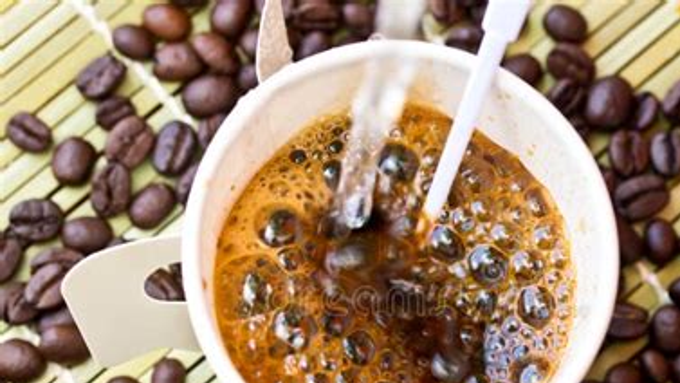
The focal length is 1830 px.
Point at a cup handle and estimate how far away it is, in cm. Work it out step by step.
Location: (127, 302)
Opposite edges: (101, 252), (150, 349)
Span in the image = √((150 - 101)² + (349 - 252)²) = 109 px
Actual span ≈ 1.7 cm
Distance = focal length · actual span / span in the image = 1830 · 1.7 / 109 = 28.5 cm
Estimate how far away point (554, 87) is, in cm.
34.1
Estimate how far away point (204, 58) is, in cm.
34.0
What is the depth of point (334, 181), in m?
0.29
